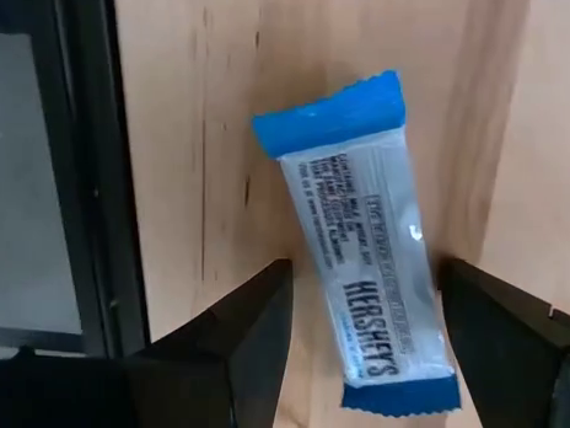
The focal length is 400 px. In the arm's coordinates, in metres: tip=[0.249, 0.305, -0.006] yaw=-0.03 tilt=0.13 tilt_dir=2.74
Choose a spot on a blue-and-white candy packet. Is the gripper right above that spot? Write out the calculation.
Blue-and-white candy packet: at (356, 256)
Going straight down, the gripper lands at: (373, 273)
Offset right in the image: about -0.003 m
Offset up in the image: about 0.009 m
Image right, in the arm's axes = (cos(yaw), sin(yaw)) = (cos(-0.03), sin(-0.03)) = (1.000, -0.030)
Image up, in the arm's axes = (-sin(yaw), cos(yaw)) = (0.030, 1.000)
Move = offset right * image right + offset up * image up = -0.003 * (1.000, -0.030) + 0.009 * (0.030, 1.000) = (-0.003, 0.009) m
New position = tip + move = (0.249, 0.305) + (-0.003, 0.009) = (0.246, 0.314) m
Length of the move = sqrt((-0.003)^2 + 0.009^2) = 0.009 m
Lined up (within 0.02 m)? 0.009 < 0.02, so yes
